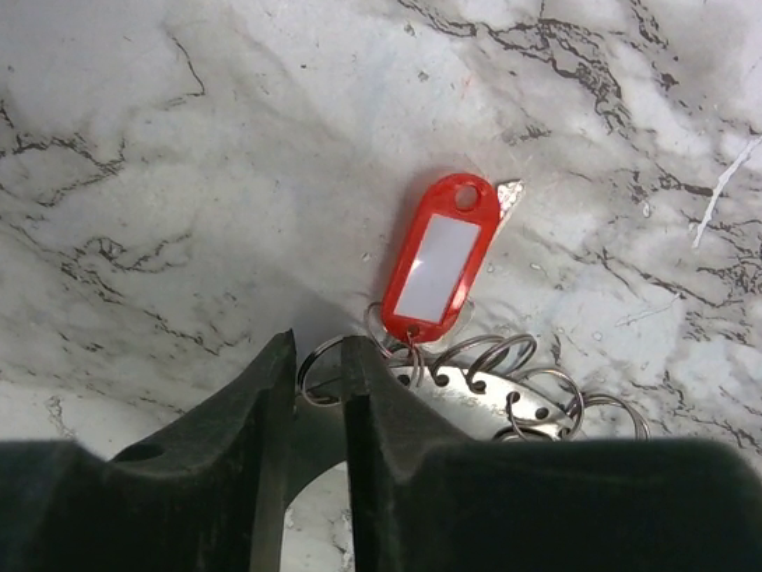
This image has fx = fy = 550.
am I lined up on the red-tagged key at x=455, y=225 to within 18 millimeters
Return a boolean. false
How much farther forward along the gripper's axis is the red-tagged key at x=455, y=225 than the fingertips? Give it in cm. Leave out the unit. 1.8
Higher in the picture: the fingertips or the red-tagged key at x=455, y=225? the red-tagged key at x=455, y=225
